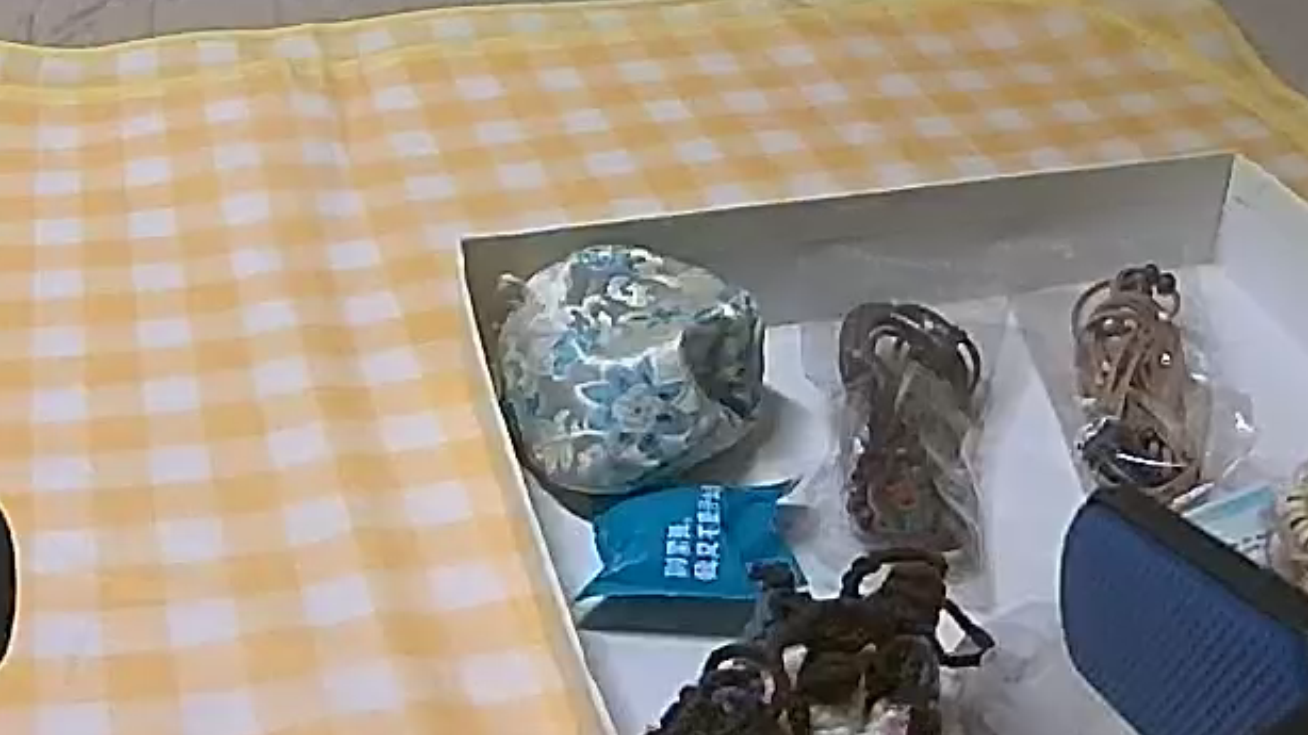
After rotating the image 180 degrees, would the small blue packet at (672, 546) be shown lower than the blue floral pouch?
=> no
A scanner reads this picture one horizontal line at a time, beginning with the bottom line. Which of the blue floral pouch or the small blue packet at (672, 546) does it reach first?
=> the small blue packet
